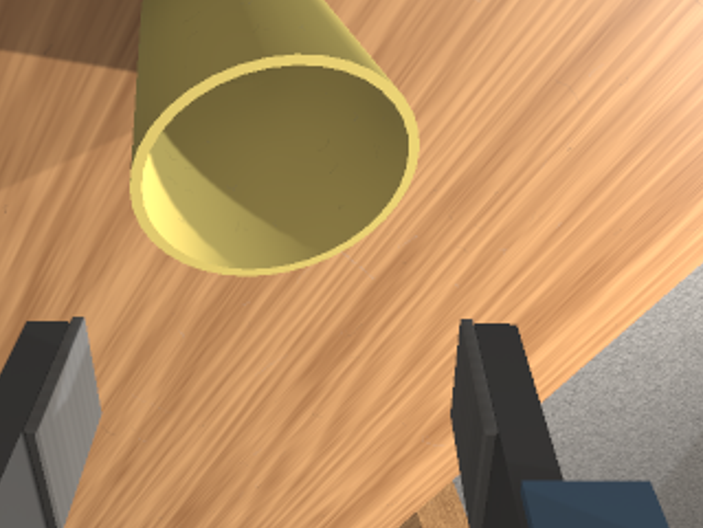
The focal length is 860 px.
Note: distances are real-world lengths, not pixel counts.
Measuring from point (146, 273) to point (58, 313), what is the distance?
1.62 inches

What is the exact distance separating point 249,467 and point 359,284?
0.532ft

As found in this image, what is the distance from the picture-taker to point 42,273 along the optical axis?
339 millimetres

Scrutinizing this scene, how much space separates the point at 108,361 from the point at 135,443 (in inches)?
2.97

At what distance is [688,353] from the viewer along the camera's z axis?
77.99 inches

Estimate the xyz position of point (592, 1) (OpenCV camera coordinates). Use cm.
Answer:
(8.8, -9.6, 31.3)

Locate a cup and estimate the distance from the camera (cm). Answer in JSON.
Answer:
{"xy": [260, 133], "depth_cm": 28.0}

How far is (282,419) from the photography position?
47.3 cm

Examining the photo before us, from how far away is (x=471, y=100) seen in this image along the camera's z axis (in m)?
0.33

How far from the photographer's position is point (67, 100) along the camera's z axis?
0.28 metres

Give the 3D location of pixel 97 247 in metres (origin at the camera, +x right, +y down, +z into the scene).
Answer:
(-0.100, -0.007, 0.336)

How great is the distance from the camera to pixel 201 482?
1.645ft

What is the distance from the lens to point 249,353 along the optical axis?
41.8 centimetres

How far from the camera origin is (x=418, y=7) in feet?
0.96
